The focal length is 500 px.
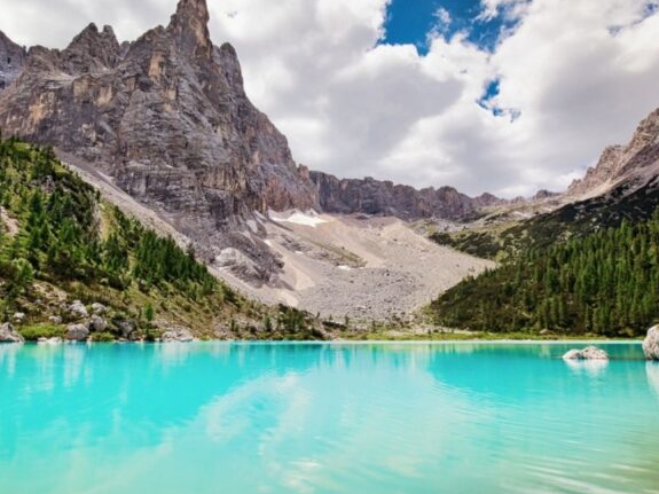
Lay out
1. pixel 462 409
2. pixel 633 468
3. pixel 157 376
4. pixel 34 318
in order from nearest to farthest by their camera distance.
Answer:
pixel 633 468
pixel 462 409
pixel 157 376
pixel 34 318

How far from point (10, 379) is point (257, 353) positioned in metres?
38.9

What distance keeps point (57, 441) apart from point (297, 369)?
28.4 metres

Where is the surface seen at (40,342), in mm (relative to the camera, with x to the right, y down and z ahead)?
(-36233, 11914, 62382)

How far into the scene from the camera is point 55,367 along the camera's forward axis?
3465cm

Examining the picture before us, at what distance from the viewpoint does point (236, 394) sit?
25445 mm

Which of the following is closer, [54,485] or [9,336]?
[54,485]

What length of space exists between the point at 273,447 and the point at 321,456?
69.7 inches

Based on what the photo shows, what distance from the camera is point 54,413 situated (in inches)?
727

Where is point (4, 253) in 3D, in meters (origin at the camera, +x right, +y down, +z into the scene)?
(-51.08, 1.08, 77.46)

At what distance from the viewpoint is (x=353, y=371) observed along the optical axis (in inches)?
1603

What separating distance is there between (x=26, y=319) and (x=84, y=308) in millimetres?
9817

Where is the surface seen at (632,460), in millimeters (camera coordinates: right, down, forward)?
(7661, 5401, 13266)

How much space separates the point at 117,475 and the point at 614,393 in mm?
24522

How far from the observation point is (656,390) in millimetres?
27877

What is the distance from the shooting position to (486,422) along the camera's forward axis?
1854cm

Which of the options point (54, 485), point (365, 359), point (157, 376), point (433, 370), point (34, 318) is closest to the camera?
point (54, 485)

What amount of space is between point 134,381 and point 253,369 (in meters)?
12.1

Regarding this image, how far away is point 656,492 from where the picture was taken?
418 inches

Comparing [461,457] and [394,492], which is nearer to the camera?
[394,492]

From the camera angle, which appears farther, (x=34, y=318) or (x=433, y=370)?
(x=34, y=318)

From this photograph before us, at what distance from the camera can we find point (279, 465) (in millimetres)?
12702

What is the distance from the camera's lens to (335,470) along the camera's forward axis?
12.3 metres
